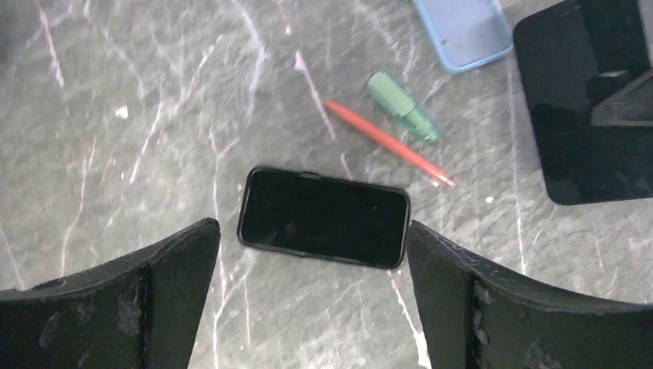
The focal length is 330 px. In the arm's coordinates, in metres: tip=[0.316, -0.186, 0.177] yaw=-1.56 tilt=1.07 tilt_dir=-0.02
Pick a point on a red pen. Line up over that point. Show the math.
Red pen: pixel (347, 115)
Where the gripper would land: (310, 235)
Error right in the image ~ 0.033 m
Error up in the image ~ 0.113 m
Image right, in the arm's axes = (cos(yaw), sin(yaw)) = (cos(-1.56), sin(-1.56)) = (0.011, -1.000)
Image up, in the arm's axes = (-sin(yaw), cos(yaw)) = (1.000, 0.011)
Move = error right * image right + error up * image up = 0.033 * (0.011, -1.000) + 0.113 * (1.000, 0.011) = (0.113, -0.032) m
Goal = tip + move = (0.316, -0.186) + (0.113, -0.032) = (0.429, -0.218) m
Distance to move = sqrt(0.113**2 + (-0.032)**2) = 0.117 m
Lined up to begin with (within 0.02 m)? 0.117 >= 0.02, so no
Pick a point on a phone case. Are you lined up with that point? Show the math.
Phone case: pixel (311, 174)
Where the gripper would land: (310, 235)
Error right in the image ~ 0.000 m
Error up in the image ~ 0.055 m
Image right, in the arm's axes = (cos(yaw), sin(yaw)) = (cos(-1.56), sin(-1.56)) = (0.011, -1.000)
Image up, in the arm's axes = (-sin(yaw), cos(yaw)) = (1.000, 0.011)
Move = error right * image right + error up * image up = 0.000 * (0.011, -1.000) + 0.055 * (1.000, 0.011) = (0.055, 0.001) m
Goal = tip + move = (0.316, -0.186) + (0.055, 0.001) = (0.371, -0.185) m
Distance to move = sqrt(0.055**2 + 0.001**2) = 0.055 m
Lined up (within 0.02 m)? 0.055 >= 0.02, so no
